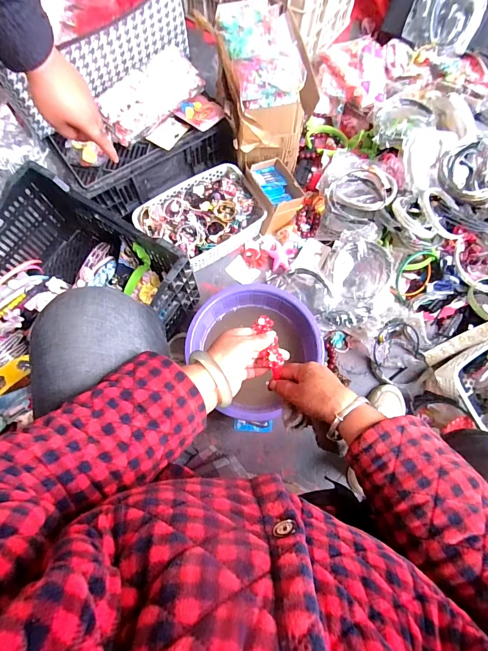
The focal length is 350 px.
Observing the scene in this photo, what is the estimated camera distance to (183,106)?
2.629 ft

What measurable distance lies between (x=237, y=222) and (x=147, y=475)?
0.652 m

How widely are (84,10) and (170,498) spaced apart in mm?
890

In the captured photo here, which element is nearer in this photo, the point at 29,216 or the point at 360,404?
the point at 360,404

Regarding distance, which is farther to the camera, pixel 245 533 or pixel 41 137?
pixel 41 137

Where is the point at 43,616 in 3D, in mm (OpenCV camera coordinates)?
(-79, 115, 137)

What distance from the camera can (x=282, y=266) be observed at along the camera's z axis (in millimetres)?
893

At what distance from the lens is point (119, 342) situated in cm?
38.6

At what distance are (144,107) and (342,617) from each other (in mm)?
873

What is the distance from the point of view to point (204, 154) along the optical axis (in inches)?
34.00

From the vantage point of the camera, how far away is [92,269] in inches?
28.50

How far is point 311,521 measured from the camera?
10.26 inches

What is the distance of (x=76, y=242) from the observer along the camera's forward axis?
91.2 cm

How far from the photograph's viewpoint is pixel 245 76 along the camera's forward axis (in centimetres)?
70.0

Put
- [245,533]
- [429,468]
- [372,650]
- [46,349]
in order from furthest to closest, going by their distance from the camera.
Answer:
[46,349]
[429,468]
[245,533]
[372,650]

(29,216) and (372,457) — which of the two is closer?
(372,457)

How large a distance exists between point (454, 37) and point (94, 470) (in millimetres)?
1430

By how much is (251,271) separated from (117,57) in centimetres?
53.1

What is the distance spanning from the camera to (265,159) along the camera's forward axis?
0.853m

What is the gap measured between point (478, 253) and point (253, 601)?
994mm

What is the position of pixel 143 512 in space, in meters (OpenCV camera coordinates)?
(-0.066, 0.122, 0.227)

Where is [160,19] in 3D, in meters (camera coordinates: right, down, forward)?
(-0.170, -0.623, 0.705)

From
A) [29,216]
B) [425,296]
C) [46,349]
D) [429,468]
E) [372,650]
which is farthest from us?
[425,296]
